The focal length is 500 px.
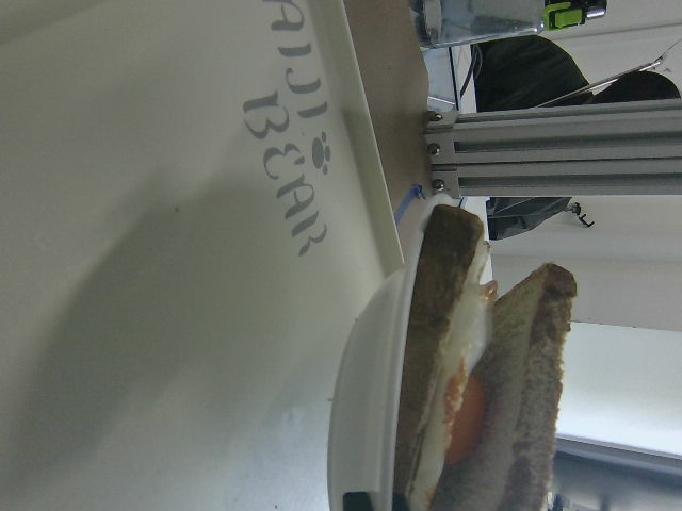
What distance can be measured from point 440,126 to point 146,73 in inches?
11.12

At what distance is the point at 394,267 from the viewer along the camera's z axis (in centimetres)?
32.9

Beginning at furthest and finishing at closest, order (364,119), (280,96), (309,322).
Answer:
(364,119) > (309,322) > (280,96)

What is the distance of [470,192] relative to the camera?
1.342 ft

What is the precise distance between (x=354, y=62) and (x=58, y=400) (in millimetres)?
207

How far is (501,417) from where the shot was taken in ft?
0.50

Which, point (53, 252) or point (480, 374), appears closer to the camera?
point (53, 252)

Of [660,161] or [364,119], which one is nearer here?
[364,119]

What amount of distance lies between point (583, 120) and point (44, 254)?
1.095 feet

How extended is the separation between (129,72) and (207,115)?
3.3 centimetres

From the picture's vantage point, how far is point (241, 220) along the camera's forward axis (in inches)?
7.43

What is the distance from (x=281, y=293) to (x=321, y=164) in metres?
0.07

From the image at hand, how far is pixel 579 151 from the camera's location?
0.35m

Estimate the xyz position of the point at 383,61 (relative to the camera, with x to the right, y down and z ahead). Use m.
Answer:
(0.026, -0.124, 0.311)

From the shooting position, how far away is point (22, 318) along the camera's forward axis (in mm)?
115

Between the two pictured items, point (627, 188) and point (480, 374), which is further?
point (627, 188)

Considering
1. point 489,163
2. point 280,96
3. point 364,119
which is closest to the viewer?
point 280,96

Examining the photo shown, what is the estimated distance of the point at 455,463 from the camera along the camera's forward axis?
0.506ft

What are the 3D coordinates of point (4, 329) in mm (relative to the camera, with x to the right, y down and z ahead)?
(-76, 16, 111)

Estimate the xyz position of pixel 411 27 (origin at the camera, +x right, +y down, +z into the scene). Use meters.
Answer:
(0.051, -0.167, 0.358)

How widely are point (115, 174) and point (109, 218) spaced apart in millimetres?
13

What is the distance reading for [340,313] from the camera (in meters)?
0.27

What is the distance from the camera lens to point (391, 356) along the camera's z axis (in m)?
0.15
